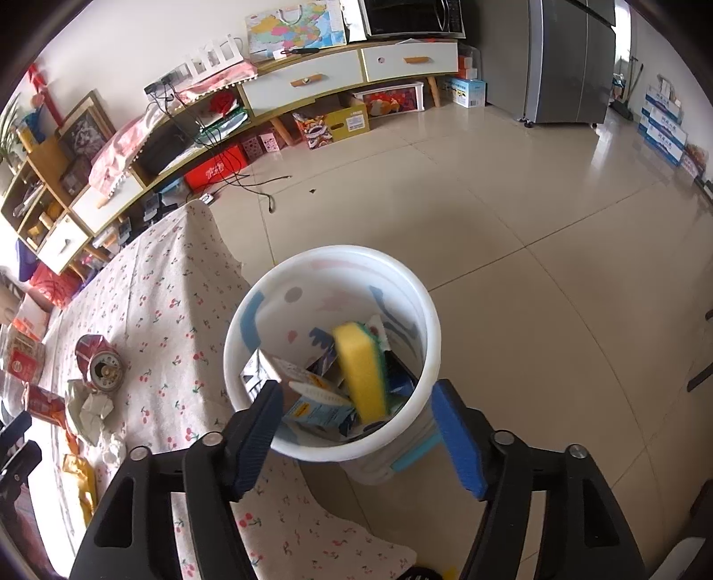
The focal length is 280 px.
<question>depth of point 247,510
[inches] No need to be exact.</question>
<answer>Maybe 6 inches.</answer>
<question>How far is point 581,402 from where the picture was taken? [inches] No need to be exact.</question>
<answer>It's 16 inches away.</answer>
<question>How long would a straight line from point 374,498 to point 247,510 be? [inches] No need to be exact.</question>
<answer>Close to 13 inches.</answer>
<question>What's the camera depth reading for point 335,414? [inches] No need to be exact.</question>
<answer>About 11 inches from the camera.</answer>
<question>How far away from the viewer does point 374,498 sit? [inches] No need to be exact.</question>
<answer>Roughly 16 inches.</answer>
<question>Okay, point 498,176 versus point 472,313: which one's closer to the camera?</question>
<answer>That would be point 472,313.</answer>
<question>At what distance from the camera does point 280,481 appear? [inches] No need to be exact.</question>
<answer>I'd say 9 inches.</answer>
